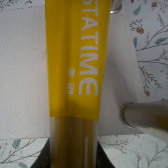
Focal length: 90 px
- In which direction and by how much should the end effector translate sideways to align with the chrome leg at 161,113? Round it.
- 0.06m to the right.
